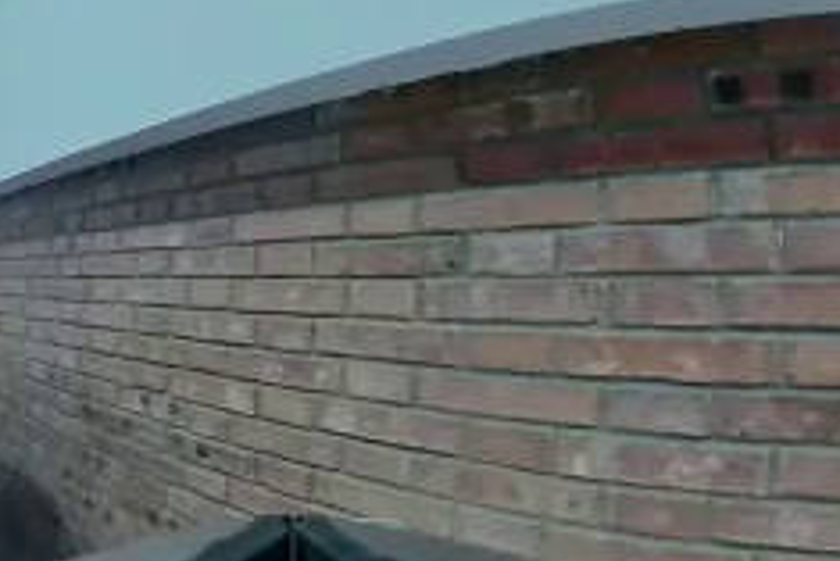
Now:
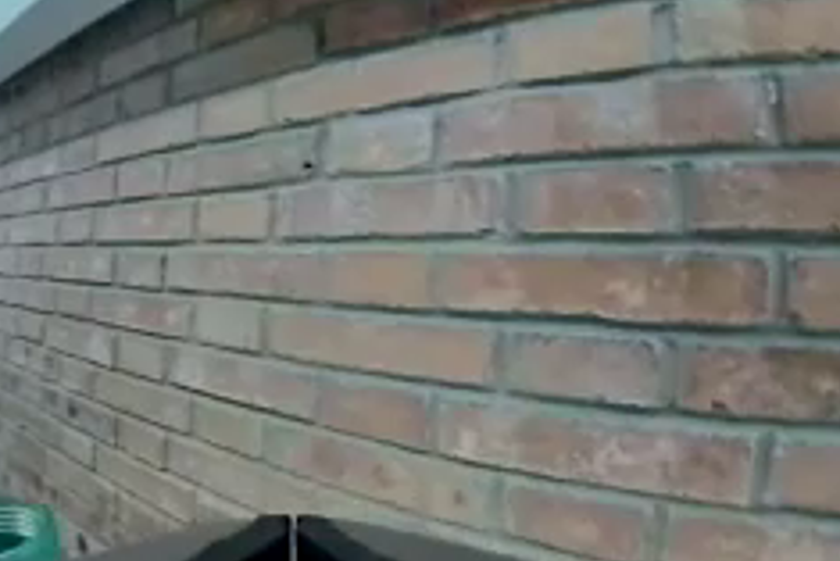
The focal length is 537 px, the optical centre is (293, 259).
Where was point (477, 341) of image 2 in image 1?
[587, 395]
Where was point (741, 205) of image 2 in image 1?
[759, 308]
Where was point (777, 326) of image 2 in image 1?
[780, 383]
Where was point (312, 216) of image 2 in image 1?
[456, 303]
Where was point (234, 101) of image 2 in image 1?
[382, 208]
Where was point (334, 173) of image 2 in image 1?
[475, 272]
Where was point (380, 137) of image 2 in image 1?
[513, 250]
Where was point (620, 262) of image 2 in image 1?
[683, 343]
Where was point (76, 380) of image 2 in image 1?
[209, 426]
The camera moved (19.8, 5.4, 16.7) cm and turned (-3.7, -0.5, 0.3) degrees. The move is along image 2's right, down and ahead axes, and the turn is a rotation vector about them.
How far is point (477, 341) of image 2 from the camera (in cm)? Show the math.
In image 1: (587, 395)
Lens distortion: too large to triangulate
Depth by eye: about 40.2 cm
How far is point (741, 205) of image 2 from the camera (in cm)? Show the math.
In image 1: (759, 308)
Lens distortion: too large to triangulate
Depth by eye: about 28.4 cm
